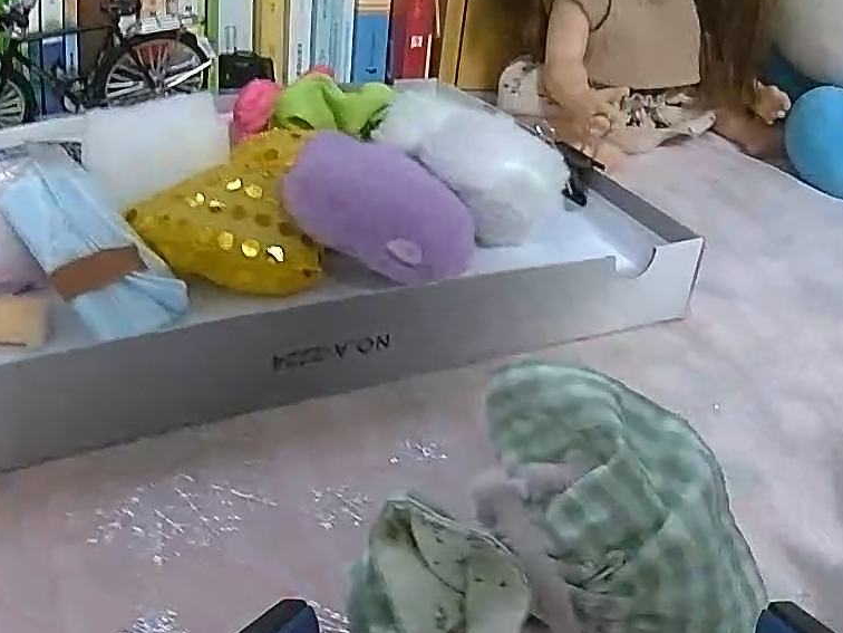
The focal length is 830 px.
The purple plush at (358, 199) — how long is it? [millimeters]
72 mm
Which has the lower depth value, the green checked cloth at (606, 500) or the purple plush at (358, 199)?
the green checked cloth
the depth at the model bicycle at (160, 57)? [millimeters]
417 mm
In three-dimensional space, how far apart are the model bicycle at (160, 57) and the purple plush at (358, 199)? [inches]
9.8 in
